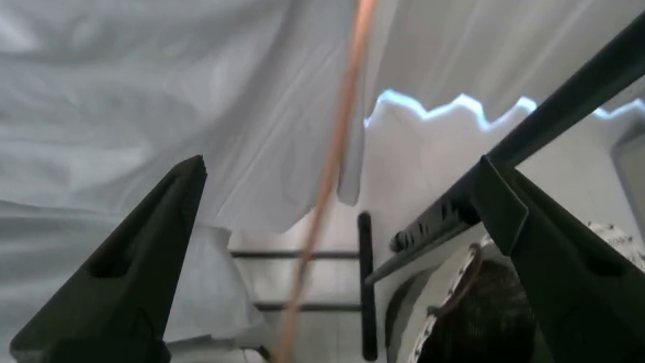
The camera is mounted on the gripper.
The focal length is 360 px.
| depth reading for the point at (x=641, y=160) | 1.094 meters |
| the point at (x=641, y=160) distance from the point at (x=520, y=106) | 0.377 meters |
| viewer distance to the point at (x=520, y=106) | 1.189 meters |
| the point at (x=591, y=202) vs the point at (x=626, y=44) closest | the point at (x=626, y=44) |
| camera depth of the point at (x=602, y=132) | 1.197 meters |
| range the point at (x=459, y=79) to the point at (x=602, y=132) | 0.556 meters |
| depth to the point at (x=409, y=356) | 0.550 meters |
